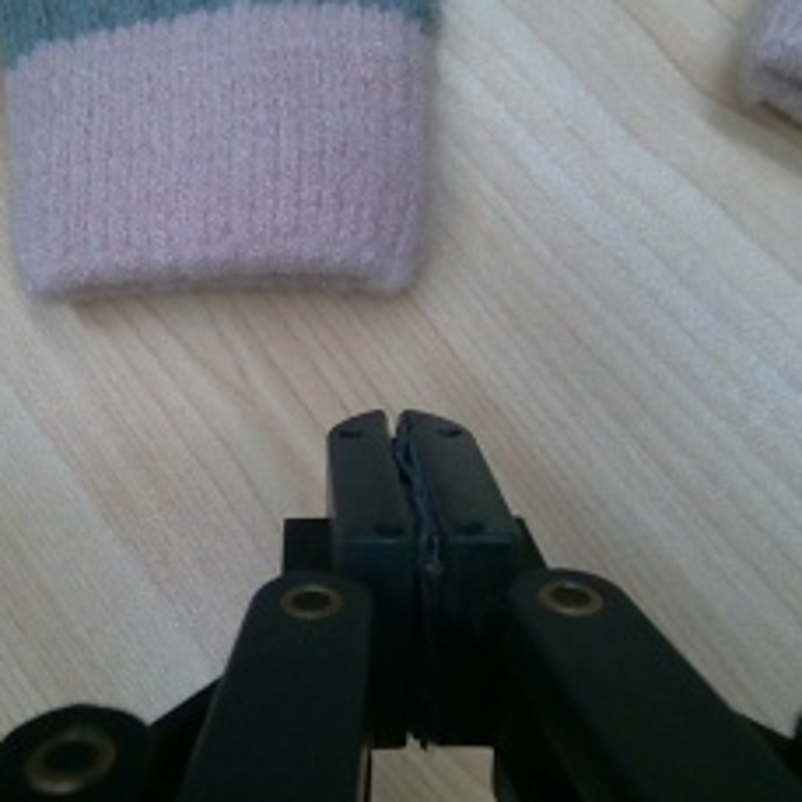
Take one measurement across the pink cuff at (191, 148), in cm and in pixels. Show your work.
Actual size ≈ 8.5 cm
Edge pixels: (8, 148), (432, 148)
Size in pixels = 432 - 8 = 424 px
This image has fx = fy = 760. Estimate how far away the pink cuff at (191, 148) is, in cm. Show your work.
Distance from the camera = focal length × actual size / size in pixels = 760 × 8.5 / 424 = 15.2 cm
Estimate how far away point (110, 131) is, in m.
0.148
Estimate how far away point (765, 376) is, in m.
0.142
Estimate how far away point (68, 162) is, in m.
0.149
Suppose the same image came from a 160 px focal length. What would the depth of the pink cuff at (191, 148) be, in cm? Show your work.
Distance from the camera = focal length × actual size / size in pixels = 160 × 8.5 / 424 = 3.2 cm
